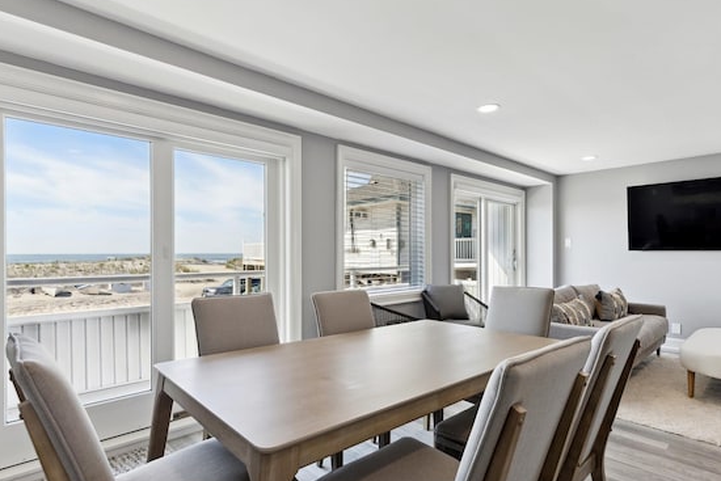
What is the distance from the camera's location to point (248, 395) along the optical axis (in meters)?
1.31

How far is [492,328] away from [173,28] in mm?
2480

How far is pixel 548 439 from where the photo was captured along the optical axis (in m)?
1.04

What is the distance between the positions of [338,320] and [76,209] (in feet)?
5.40

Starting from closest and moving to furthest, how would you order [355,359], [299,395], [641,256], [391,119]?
[299,395]
[355,359]
[391,119]
[641,256]

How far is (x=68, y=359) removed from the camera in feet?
7.96

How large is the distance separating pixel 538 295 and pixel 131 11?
8.60 ft

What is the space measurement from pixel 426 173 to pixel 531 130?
3.63 feet

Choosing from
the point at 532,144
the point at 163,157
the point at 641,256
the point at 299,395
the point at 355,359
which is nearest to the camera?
the point at 299,395

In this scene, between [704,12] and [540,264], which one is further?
[540,264]

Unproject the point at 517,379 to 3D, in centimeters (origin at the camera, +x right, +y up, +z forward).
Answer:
(31, -28, 79)

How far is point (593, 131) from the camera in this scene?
3.72m

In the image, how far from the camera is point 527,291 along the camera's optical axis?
2.53 meters

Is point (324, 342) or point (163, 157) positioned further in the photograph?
point (163, 157)

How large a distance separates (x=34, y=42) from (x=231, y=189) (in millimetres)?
1333

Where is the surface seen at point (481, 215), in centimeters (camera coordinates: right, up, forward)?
(166, 34, 548)

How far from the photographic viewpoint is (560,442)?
1.10 metres

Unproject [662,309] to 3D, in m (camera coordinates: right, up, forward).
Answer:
(3.46, -0.80, 4.50)

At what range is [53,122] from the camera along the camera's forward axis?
2245 millimetres

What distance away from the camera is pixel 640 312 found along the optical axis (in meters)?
4.59

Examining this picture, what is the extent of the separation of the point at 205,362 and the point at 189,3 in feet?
5.18

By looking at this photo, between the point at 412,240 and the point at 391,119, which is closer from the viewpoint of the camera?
the point at 391,119

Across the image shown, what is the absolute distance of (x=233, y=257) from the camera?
3.01 meters
